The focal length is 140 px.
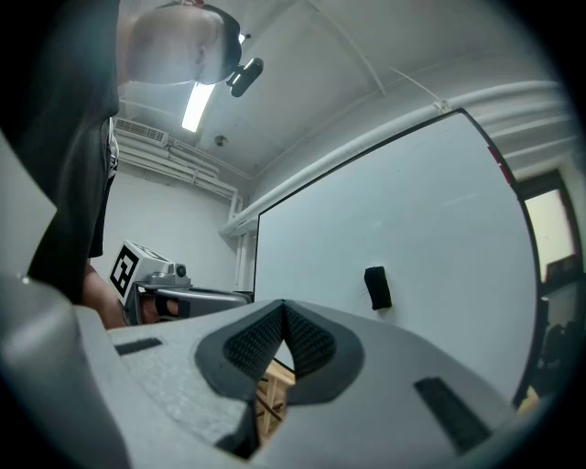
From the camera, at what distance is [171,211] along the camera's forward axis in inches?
75.71

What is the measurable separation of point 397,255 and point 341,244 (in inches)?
7.76

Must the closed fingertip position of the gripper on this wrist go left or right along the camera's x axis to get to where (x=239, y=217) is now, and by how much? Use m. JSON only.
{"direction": "left", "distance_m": 0.720}

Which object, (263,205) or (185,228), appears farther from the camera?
(185,228)

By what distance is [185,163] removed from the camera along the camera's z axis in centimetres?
180.7

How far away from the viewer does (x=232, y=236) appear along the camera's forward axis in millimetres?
2573

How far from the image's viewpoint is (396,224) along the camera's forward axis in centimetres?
35.5

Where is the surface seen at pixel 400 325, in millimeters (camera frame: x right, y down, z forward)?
(300, 254, 278)

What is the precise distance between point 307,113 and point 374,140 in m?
1.46

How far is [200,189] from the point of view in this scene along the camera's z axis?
91.09 inches

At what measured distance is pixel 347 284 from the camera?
434mm

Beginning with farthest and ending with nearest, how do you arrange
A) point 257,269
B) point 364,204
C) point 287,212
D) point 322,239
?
point 257,269 → point 287,212 → point 322,239 → point 364,204

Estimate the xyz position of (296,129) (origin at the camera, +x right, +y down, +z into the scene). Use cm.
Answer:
(7.9, -158.8, 183.3)

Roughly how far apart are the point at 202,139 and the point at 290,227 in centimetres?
243.2

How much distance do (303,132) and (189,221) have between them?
2399 mm

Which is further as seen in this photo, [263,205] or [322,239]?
[263,205]

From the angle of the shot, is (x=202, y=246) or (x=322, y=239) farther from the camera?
(x=202, y=246)

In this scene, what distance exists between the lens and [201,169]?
201.9 centimetres

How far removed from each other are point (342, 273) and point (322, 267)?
0.297 ft

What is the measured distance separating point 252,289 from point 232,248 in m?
0.91

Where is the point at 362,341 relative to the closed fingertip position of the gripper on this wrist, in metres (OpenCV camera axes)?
(0.042, 0.000, -0.054)

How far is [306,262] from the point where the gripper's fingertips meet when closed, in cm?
50.0

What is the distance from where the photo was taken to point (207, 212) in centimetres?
233.9

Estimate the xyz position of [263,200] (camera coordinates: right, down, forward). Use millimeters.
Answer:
(-306, -363, 1483)

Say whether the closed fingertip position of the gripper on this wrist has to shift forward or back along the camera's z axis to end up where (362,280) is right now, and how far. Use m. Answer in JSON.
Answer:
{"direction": "forward", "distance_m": 0.294}

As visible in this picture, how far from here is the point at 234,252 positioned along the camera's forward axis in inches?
100.19

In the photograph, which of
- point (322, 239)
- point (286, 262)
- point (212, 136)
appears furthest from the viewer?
point (212, 136)
